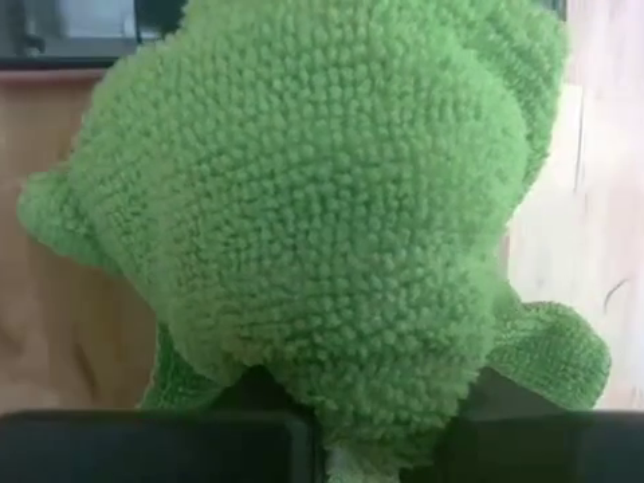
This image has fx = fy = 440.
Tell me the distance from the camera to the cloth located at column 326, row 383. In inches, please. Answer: 2.5 inches.
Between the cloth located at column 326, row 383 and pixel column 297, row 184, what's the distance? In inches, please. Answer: 1.1 inches.
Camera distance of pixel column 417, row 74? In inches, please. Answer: 2.4 inches.
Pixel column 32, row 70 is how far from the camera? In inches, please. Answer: 3.1 inches.
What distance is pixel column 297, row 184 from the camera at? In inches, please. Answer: 2.4 inches.
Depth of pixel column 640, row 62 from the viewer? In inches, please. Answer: 6.6 inches.
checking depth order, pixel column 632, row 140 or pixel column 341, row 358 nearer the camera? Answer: Pixel column 341, row 358.
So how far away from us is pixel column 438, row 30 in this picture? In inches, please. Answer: 2.6 inches.
